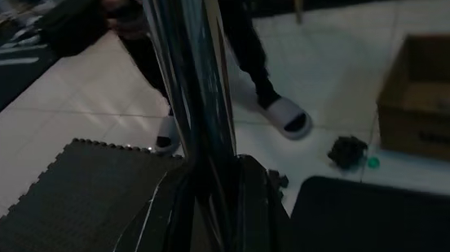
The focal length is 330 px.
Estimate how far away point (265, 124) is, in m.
1.038
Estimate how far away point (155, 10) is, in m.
0.085
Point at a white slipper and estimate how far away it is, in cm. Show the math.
Location: (282, 110)
Edge pixels: (273, 102), (305, 135)
Span in the image = √((305 - 273)² + (135 - 102)²) = 46 px
Actual span ≈ 13.9 cm
Depth = focal length · actual span / span in the image = 330 · 13.9 / 46 = 99.7 cm
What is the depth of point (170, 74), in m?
0.092
